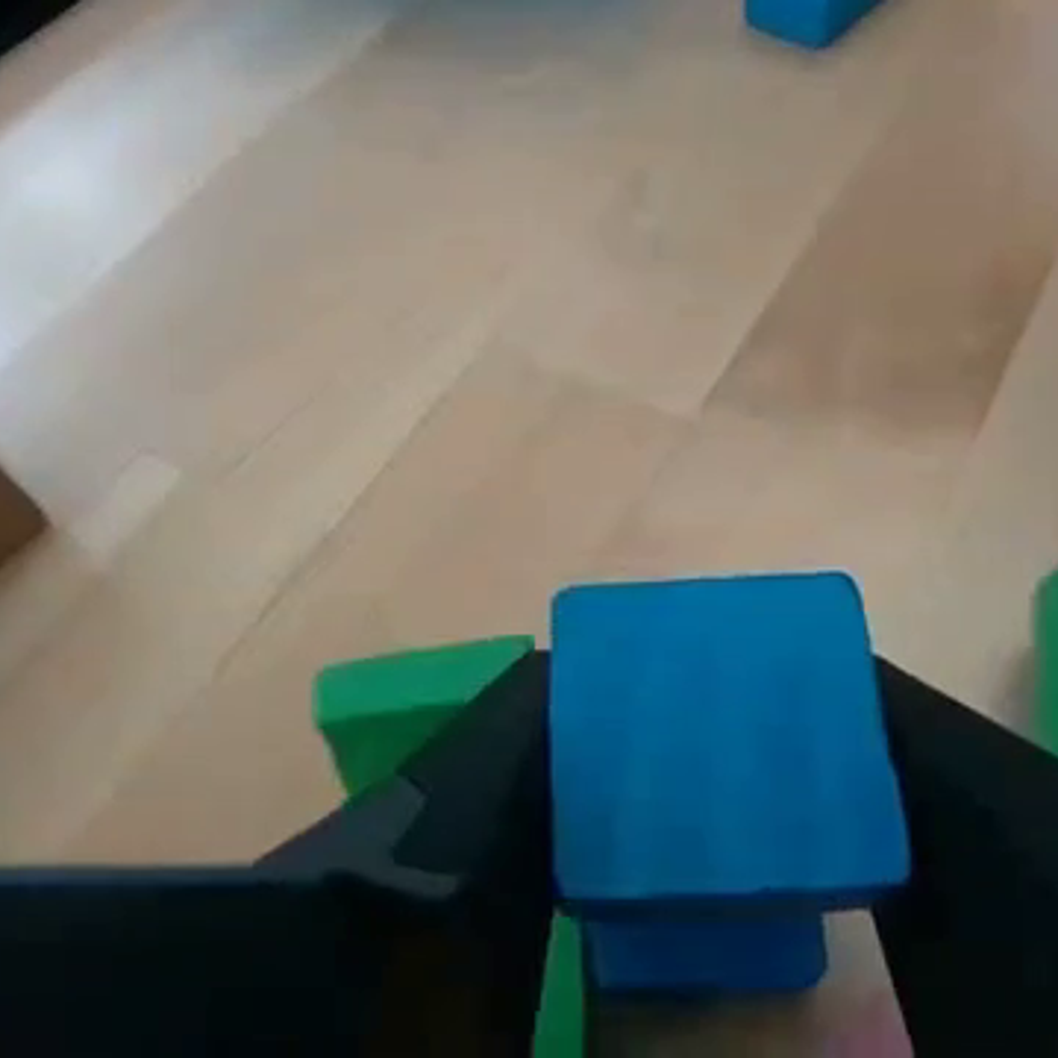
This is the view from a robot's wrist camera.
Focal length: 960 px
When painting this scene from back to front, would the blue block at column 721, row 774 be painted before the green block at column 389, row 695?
No
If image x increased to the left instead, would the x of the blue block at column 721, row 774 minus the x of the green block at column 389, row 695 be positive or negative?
Negative
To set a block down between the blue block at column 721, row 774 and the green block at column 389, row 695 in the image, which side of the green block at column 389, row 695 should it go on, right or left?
Right
